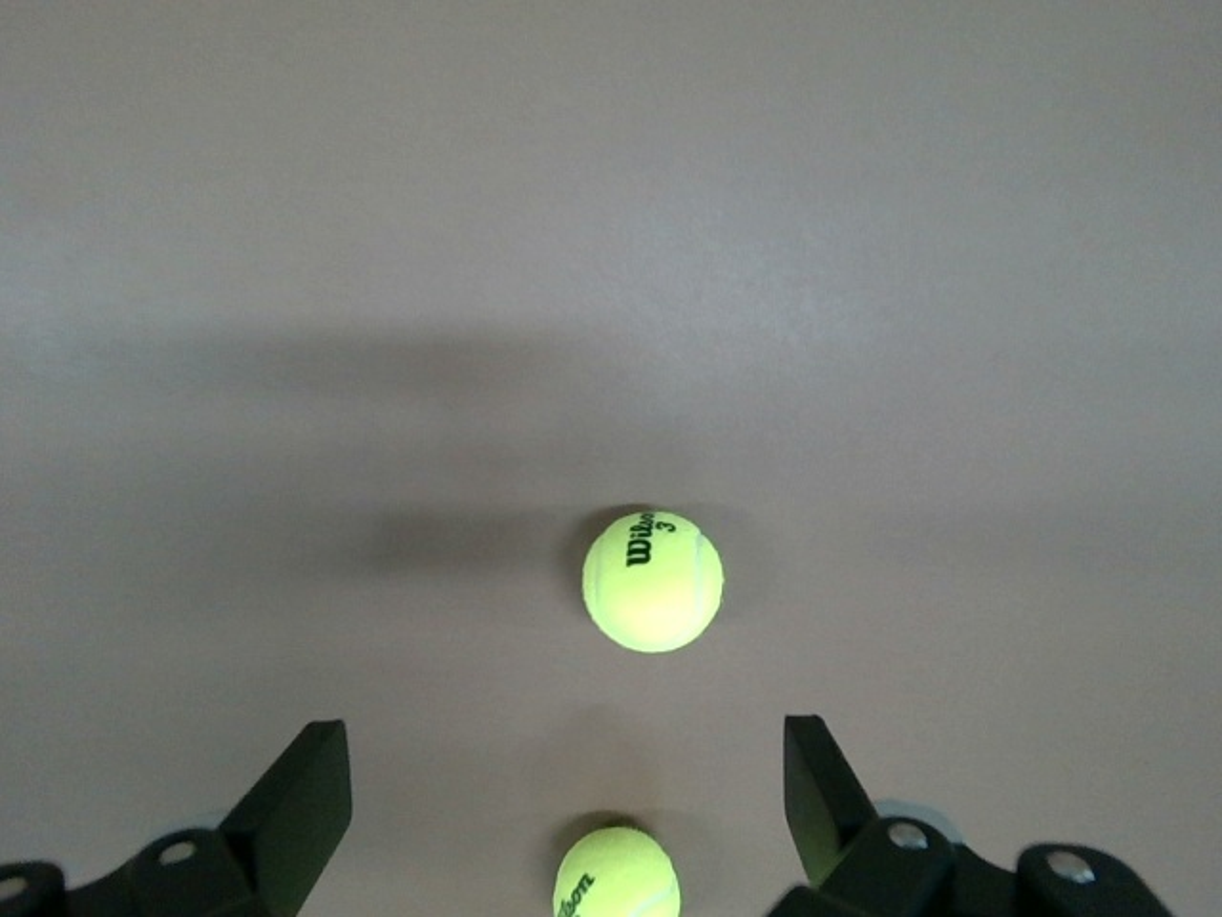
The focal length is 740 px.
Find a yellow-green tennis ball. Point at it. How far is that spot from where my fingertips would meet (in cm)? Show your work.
Where the fingertips would meet: pixel (566, 730), depth: about 16.4 cm
Yellow-green tennis ball: pixel (652, 577), depth: about 33.4 cm
Forward = object depth - fingertip depth = 33.4 - 16.4 = 17.0 cm
Right of the fingertips: about 2.7 cm
Down from the fingertips: about -0.7 cm
Straight-line distance = sqrt(forward^2 + right^2 + down^2) = sqrt(17.0^2 + 2.7^2 + (-0.7)^2) = 17.2 cm
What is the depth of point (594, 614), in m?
0.352
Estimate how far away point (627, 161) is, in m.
0.355
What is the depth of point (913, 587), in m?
0.404
